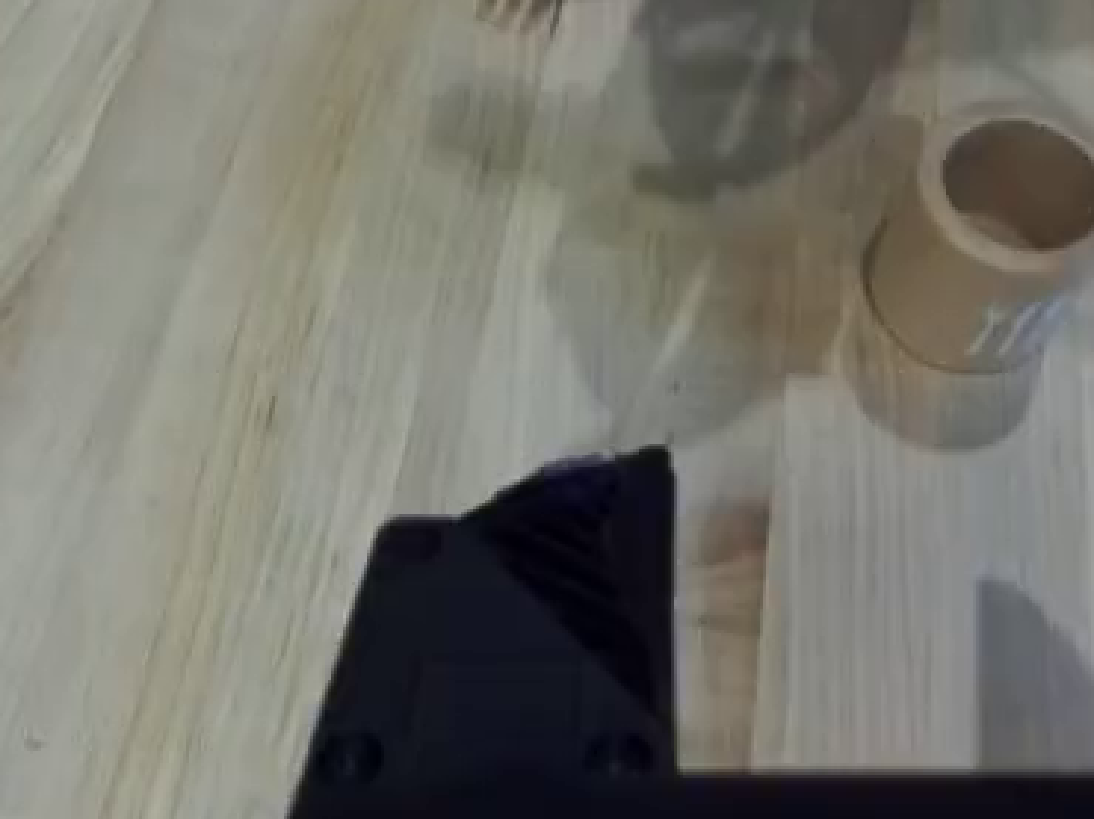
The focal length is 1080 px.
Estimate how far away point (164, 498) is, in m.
0.30
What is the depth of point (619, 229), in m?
0.34
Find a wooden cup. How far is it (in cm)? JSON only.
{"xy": [944, 264], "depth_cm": 29.2}
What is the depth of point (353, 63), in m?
0.37
